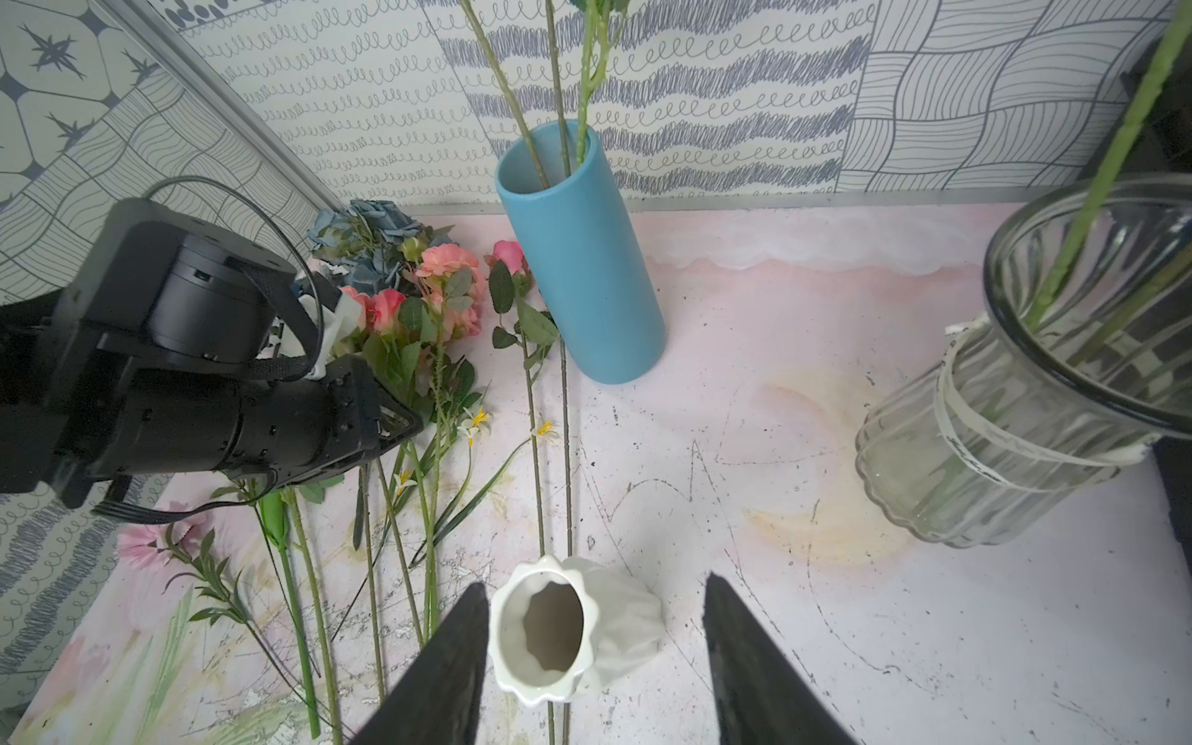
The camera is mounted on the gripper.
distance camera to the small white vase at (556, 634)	18.9 cm.
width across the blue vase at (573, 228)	7.8 cm.
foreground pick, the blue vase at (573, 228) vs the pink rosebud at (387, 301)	The blue vase.
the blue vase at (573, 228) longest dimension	21.3 cm.
